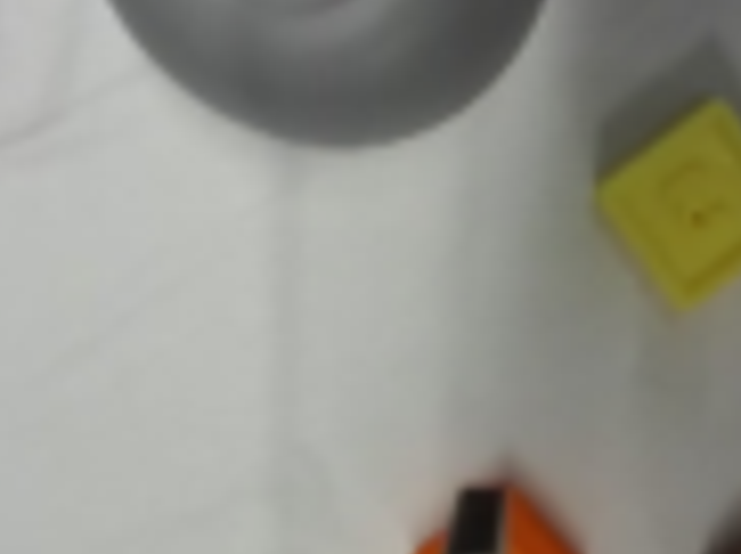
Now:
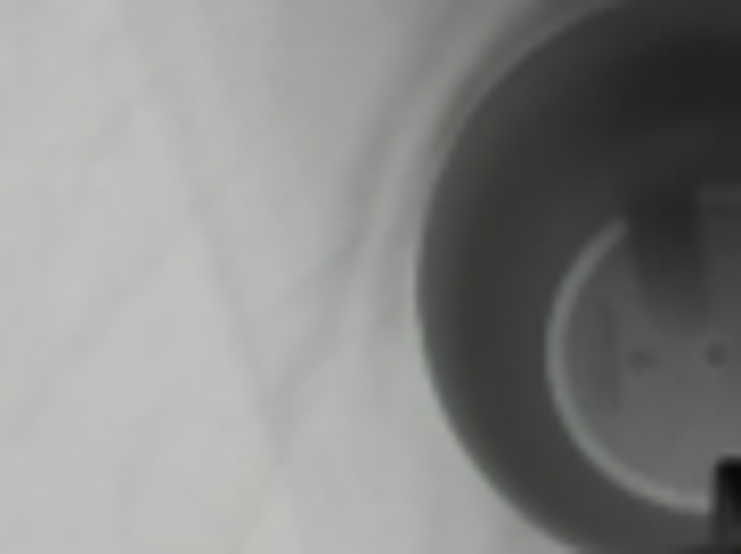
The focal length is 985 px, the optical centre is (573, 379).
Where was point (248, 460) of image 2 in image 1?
out of view
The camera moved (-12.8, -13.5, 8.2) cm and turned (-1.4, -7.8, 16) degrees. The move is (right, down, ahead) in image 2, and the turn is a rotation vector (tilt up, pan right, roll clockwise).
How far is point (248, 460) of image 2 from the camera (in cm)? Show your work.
In image 1: out of view, so can't triangulate
Estimated depth ≈ 32.7 cm
